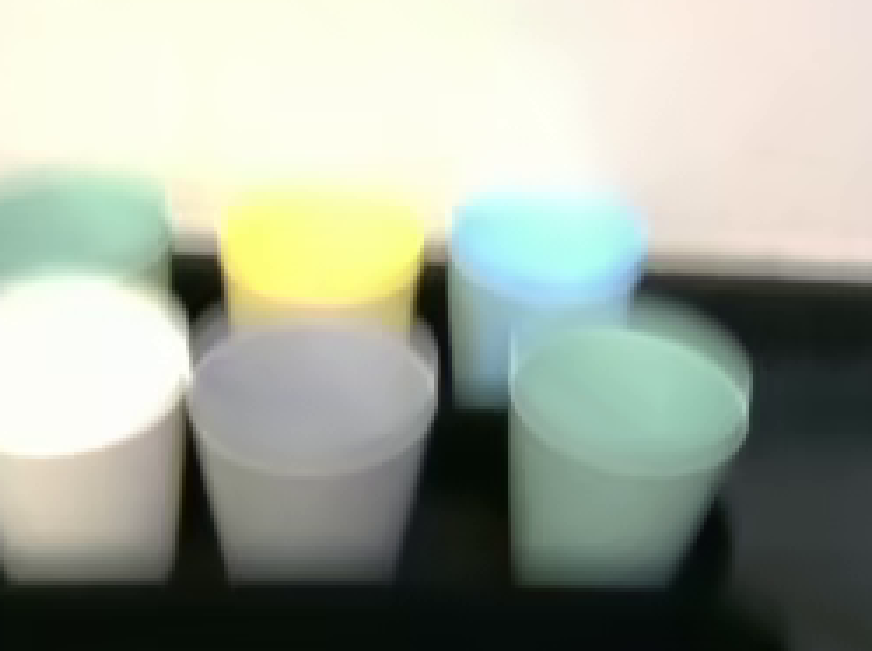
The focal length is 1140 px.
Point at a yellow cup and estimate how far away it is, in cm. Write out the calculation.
Location: (320, 246)
Edges: (223, 254), (419, 266)
Span in pixels = sqrt((419 - 223)^2 + (266 - 254)^2) = 196 px
Physical span: about 7.6 cm
Distance = focal length * physical span / span in pixels = 1140 * 7.6 / 196 = 44.2 cm
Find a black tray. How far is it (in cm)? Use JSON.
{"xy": [460, 526], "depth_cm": 43.2}
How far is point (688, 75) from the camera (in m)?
0.498
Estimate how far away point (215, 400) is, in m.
0.370
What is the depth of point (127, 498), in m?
0.342
